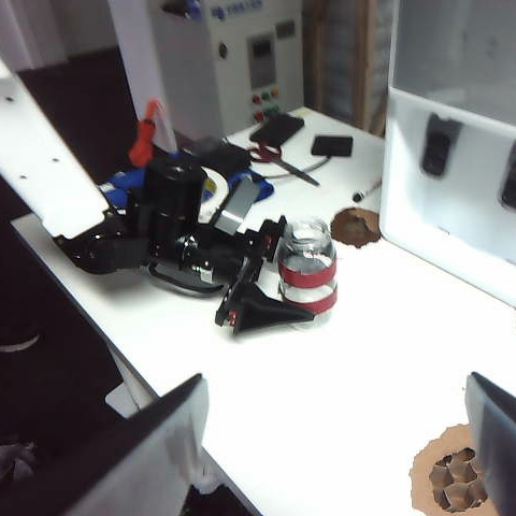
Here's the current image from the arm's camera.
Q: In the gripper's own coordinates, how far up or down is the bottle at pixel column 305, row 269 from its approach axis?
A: 19.4 cm down
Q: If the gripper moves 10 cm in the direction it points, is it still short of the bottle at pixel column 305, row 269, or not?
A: yes
